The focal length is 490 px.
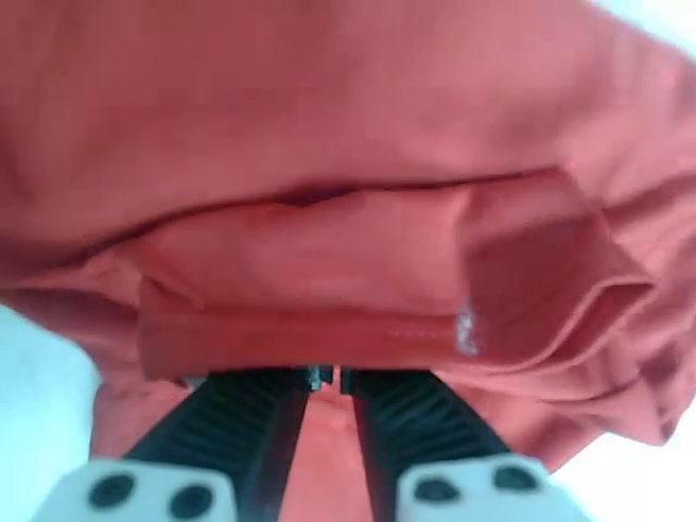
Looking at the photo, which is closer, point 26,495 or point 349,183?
point 349,183

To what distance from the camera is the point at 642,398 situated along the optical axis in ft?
0.454

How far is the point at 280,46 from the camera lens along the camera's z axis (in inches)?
4.72

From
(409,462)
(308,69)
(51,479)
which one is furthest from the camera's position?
(51,479)

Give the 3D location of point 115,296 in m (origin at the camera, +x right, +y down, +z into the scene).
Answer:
(-0.071, 0.010, 0.143)

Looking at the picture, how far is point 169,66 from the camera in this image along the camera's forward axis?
12.2 centimetres

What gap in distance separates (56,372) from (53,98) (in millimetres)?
84

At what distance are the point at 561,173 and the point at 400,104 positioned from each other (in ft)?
0.149

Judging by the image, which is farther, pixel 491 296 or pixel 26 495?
pixel 26 495

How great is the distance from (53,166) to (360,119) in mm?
80

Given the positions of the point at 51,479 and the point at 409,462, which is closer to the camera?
the point at 409,462

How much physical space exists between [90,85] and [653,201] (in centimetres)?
14.8

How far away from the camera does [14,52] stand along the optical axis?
0.394 ft

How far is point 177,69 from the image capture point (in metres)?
0.122

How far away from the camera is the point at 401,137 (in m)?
0.124

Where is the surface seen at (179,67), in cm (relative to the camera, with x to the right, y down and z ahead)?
(-4.4, -4.8, 12.2)

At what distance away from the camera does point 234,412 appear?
0.094m

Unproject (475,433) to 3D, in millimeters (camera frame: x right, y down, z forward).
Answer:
(21, 31, 90)

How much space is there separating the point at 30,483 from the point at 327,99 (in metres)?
0.164

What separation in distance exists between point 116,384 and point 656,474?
0.183 m

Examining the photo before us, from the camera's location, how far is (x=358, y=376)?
0.357 feet

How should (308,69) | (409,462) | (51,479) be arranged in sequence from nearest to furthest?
(409,462) < (308,69) < (51,479)

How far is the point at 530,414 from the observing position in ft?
0.499
